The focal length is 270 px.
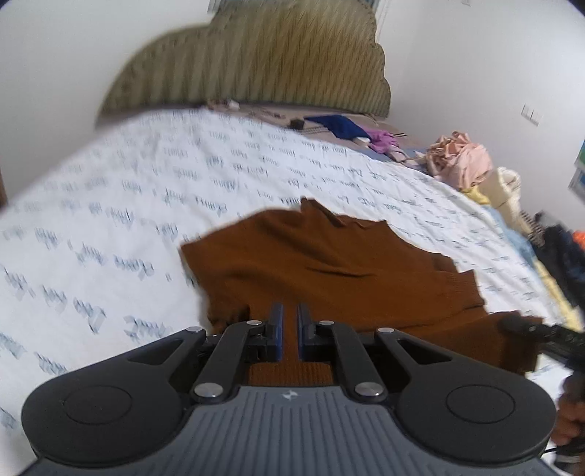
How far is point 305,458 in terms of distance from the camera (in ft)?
0.13

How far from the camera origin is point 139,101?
76.8 cm

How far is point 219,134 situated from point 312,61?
0.99 m

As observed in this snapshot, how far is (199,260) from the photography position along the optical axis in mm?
276

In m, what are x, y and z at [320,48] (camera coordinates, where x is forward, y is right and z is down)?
(1.167, 0.162, -1.022)

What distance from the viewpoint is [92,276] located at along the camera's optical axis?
0.743 ft

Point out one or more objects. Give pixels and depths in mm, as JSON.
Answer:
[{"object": "padded headboard", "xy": [256, 62], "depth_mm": 998}, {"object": "white script-printed bedspread", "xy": [110, 205], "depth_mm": 298}]

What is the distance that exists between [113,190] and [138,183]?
0.04 m

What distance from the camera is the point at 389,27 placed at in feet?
4.68

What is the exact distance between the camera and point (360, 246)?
410mm

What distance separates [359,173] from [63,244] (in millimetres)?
601

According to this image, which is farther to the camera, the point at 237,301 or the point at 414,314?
the point at 414,314

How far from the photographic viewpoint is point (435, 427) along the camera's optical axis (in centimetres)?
4.3

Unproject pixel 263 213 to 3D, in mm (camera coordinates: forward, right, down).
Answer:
(370, -34, -42)

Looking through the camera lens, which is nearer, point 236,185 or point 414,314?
point 414,314

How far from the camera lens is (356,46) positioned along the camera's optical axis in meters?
1.32

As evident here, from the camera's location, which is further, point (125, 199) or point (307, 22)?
point (307, 22)

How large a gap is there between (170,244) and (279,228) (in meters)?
0.14
